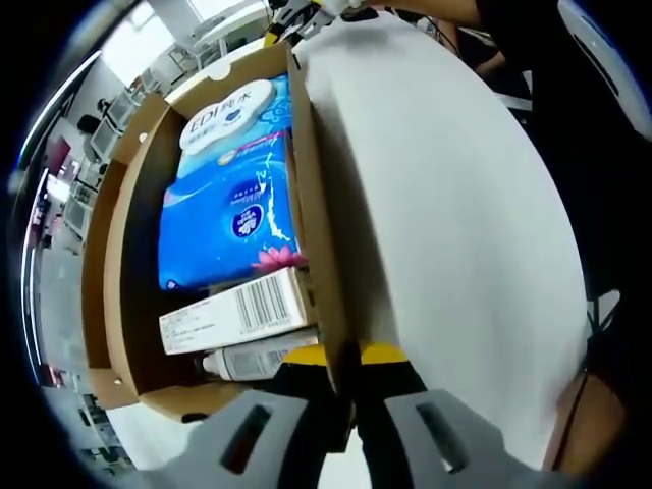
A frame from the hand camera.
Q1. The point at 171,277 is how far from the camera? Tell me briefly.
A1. About 0.124 m.

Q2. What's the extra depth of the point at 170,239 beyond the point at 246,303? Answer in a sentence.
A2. It's 0.030 m deeper.

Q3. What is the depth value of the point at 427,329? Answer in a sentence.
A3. Its depth is about 0.144 m.

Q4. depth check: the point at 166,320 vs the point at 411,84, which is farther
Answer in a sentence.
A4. That would be the point at 411,84.

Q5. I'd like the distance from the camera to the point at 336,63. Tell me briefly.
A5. 0.236 m from the camera.

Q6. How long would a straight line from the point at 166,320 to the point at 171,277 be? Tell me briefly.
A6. Around 0.033 m.

